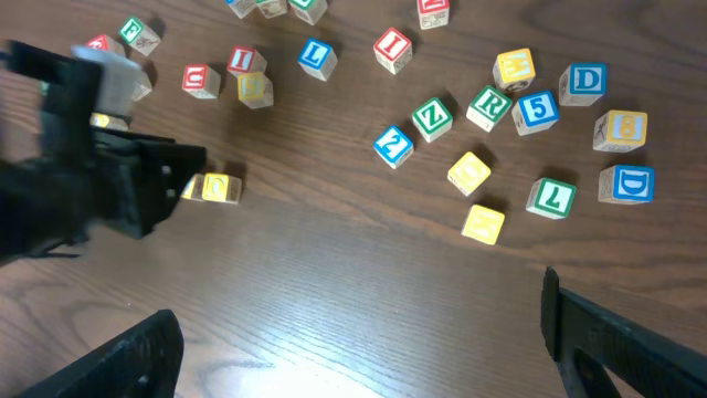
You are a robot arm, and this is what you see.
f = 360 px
> After rotating this photo by 360 degrees, is the block at pixel (622, 125) to the left or right of the yellow cube at pixel (484, 220)?
[1] right [2] left
[1]
> If a spotlight sweeping sideways lit the block at pixel (622, 125) first and then the yellow cube at pixel (484, 220), which way was it moving, left or right?
[1] left [2] right
[1]
